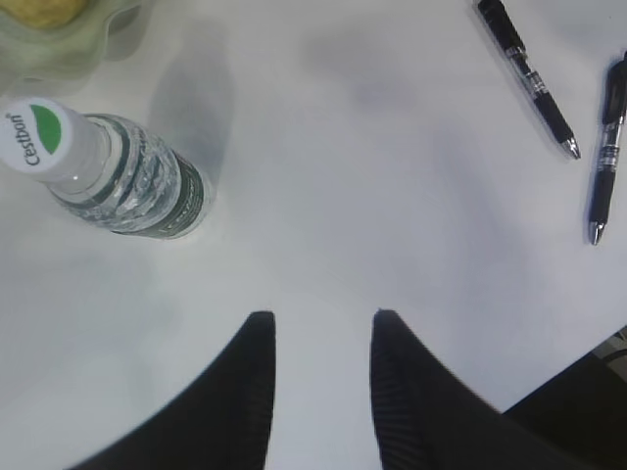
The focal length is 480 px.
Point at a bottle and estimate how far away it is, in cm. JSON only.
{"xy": [127, 181], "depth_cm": 24.2}
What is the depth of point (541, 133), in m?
0.367
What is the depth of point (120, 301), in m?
0.363
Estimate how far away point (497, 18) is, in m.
0.369
